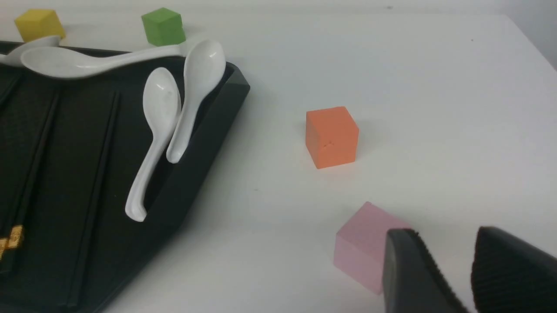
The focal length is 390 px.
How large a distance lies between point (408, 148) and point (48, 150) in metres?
0.323

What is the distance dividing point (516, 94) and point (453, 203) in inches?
7.02

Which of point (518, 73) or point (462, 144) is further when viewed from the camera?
point (518, 73)

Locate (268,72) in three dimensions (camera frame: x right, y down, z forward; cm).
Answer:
(-2.2, -11.1, 47.7)

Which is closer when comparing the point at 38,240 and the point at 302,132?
the point at 38,240

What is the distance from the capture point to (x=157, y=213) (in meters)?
0.265

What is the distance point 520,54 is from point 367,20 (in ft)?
0.670

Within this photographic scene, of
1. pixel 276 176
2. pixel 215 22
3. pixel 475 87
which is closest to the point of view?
pixel 276 176

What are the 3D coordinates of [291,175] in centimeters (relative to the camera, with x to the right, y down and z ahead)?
(0.4, 1.0, 34.0)

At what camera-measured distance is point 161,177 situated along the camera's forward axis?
1.012ft

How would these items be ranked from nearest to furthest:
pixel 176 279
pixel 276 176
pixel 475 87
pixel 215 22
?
pixel 176 279 < pixel 276 176 < pixel 475 87 < pixel 215 22

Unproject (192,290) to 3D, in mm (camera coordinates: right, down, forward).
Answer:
(-63, 84, 263)

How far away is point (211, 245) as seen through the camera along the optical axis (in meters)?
0.289

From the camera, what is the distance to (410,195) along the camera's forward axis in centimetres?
31.3

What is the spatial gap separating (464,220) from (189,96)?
255 mm

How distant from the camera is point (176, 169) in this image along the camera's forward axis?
0.293 metres

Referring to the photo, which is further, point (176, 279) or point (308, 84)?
point (308, 84)

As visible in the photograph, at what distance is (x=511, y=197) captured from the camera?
1.000ft

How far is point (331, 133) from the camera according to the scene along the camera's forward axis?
0.322 metres

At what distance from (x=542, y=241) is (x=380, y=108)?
190mm

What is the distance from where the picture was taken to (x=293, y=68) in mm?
478

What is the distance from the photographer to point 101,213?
0.298m
